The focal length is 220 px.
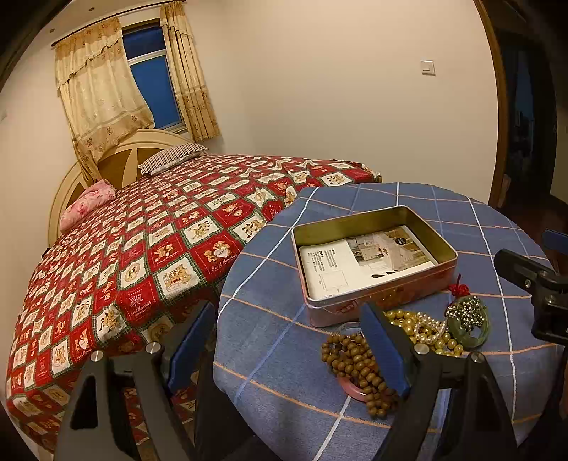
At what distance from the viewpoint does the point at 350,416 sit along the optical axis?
13.5 cm

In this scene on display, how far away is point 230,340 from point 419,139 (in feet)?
4.755

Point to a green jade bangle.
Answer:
(469, 335)

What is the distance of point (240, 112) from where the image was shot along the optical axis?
2150 millimetres

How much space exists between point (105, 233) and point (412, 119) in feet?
5.709

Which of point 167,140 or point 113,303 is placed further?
point 167,140

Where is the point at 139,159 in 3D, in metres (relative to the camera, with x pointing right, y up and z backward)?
(-1.388, 0.805, -1.610)

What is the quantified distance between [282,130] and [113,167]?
1.681 metres

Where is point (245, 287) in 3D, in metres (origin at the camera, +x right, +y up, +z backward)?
(-0.056, -0.060, -0.294)

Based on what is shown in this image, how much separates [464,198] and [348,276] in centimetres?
36.6

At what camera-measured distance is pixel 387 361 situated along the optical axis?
7.3cm

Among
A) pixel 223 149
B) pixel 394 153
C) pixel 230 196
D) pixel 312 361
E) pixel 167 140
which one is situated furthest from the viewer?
pixel 223 149

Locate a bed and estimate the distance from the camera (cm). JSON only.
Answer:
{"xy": [142, 248], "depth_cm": 45.7}

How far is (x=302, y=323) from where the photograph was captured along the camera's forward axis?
238 mm

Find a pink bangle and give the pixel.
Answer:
[350,385]

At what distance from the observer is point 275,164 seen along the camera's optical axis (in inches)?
31.95

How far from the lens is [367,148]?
4.571 feet

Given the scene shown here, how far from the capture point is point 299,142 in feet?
6.060

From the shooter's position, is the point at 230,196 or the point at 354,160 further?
the point at 354,160

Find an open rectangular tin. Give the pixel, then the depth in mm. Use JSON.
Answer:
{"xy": [373, 255], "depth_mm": 306}

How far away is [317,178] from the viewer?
591 millimetres
